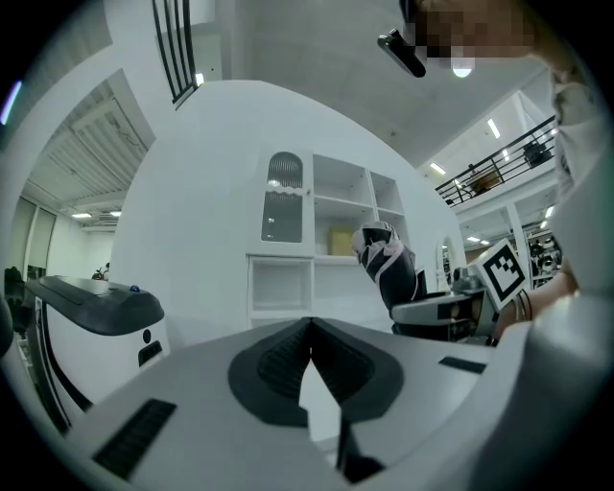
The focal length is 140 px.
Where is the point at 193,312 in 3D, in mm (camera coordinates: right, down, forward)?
(-655, 383, 662)

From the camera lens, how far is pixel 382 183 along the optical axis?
1003 mm

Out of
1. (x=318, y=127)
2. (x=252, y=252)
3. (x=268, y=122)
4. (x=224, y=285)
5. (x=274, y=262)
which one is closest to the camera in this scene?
(x=252, y=252)

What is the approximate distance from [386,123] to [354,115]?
45.34 inches

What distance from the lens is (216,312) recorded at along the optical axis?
699mm

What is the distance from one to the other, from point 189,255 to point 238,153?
2.686ft

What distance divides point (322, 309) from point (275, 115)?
1.78 m

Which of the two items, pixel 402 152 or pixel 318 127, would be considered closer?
pixel 318 127

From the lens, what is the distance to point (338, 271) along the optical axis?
3.054 ft

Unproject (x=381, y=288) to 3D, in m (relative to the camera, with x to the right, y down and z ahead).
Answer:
(0.113, 0.065, 0.203)

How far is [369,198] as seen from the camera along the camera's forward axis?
0.85 meters

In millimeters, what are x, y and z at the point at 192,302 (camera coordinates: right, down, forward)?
(-662, 329, 674)

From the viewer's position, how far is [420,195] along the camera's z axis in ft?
4.74

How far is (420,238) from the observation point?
1.25 m

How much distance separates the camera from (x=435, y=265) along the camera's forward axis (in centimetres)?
124.9

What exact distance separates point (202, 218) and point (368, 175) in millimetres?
1127

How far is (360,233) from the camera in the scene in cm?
22.8

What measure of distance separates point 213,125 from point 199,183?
2.284 ft

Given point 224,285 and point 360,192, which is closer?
point 224,285

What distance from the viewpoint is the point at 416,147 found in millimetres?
3964

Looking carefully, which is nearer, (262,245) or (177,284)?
(262,245)

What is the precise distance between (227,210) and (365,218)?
0.88 m

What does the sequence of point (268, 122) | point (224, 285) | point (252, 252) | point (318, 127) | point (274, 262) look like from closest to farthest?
point (252, 252) < point (274, 262) < point (224, 285) < point (268, 122) < point (318, 127)
